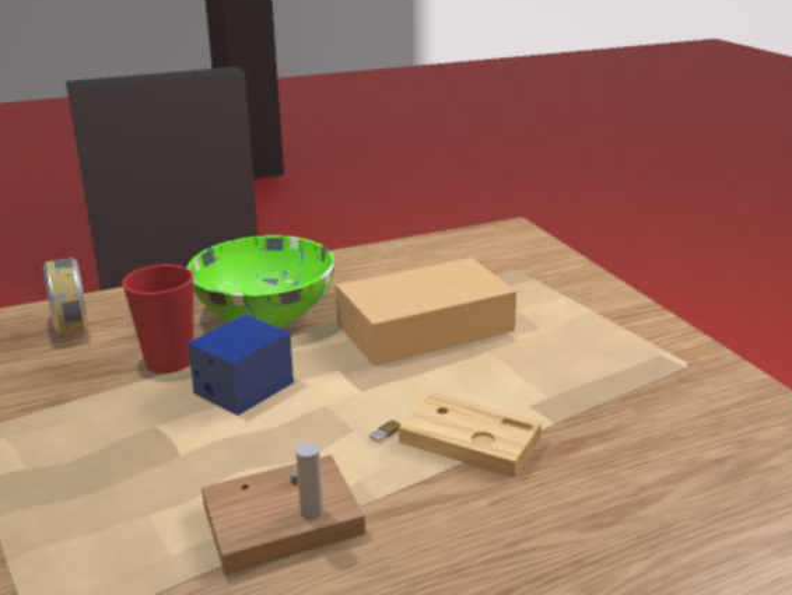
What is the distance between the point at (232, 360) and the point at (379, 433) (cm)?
15.6

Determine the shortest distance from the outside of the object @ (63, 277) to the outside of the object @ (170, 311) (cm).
7.7

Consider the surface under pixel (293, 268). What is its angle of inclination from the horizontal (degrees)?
54

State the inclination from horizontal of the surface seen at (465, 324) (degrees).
90

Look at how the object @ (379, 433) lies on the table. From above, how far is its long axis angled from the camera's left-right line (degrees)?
47

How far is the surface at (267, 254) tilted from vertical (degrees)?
22

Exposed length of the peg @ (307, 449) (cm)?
6.0

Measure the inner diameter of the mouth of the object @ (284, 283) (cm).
16.0

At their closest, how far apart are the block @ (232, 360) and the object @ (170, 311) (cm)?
4.0

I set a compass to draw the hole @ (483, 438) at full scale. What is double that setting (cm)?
2.2

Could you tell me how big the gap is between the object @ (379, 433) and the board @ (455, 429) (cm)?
0.9

